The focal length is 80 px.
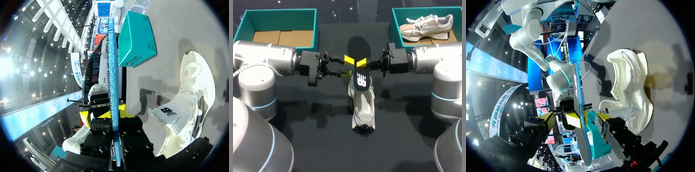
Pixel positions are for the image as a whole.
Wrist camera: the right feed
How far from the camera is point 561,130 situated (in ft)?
18.91

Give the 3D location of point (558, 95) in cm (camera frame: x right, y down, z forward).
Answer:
(-9.0, 4.3, 34.2)

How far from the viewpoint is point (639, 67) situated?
14.9cm

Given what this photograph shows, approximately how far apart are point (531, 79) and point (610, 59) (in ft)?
7.83

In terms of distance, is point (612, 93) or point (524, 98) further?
point (524, 98)

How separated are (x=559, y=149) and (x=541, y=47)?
626.8 cm

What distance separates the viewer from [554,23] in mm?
1539

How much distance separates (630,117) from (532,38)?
0.52 m

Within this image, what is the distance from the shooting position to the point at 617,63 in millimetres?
200

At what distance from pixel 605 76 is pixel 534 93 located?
6.88 m

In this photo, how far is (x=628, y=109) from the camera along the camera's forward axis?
5.90 inches

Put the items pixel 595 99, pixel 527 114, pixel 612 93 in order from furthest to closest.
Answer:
pixel 527 114, pixel 595 99, pixel 612 93

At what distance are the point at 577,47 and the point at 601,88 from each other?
2.25 metres

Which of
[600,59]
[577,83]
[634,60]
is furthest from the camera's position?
[600,59]

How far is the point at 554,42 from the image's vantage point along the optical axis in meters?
2.12

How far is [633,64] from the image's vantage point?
5.81 inches

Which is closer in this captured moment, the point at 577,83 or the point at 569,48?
the point at 577,83

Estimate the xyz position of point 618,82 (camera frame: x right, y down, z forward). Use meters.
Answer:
(0.131, -0.011, 0.216)

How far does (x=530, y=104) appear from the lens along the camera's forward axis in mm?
5673

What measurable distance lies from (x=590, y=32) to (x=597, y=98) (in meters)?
2.27

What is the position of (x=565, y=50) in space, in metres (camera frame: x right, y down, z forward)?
(-0.407, -1.214, 2.386)

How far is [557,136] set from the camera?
565.3 centimetres

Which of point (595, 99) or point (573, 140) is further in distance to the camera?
point (573, 140)
